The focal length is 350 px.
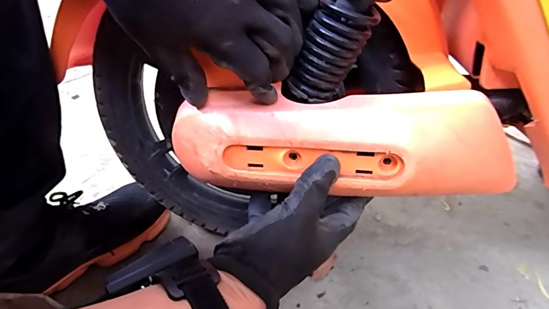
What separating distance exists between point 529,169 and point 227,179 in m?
0.620

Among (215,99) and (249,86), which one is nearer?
(249,86)

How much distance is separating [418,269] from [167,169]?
375 mm

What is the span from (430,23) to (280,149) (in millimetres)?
172

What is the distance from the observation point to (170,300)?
21.2 centimetres

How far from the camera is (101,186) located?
0.611 m

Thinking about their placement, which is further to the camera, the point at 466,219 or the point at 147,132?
the point at 466,219

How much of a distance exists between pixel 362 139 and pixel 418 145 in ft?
0.141

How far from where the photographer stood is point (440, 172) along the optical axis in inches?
11.43

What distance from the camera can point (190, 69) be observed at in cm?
27.0

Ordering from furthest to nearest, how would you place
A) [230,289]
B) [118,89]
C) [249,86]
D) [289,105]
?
1. [118,89]
2. [289,105]
3. [249,86]
4. [230,289]

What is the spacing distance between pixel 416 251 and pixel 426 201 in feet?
0.364

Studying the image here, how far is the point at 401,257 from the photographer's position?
19.47 inches

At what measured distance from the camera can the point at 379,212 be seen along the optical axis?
1.858 ft

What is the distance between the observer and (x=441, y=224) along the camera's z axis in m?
0.549

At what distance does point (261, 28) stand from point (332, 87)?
0.083 meters

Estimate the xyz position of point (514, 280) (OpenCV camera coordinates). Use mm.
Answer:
(328, 172, 474)

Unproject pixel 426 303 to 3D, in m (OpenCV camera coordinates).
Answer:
(0.194, 0.191, 0.444)

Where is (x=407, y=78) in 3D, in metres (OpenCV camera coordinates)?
(0.138, -0.079, 0.360)

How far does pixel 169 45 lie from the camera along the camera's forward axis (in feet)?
0.768

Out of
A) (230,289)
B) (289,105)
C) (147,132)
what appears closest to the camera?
(230,289)

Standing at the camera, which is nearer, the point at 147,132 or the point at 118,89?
the point at 118,89

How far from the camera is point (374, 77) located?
37.5 centimetres
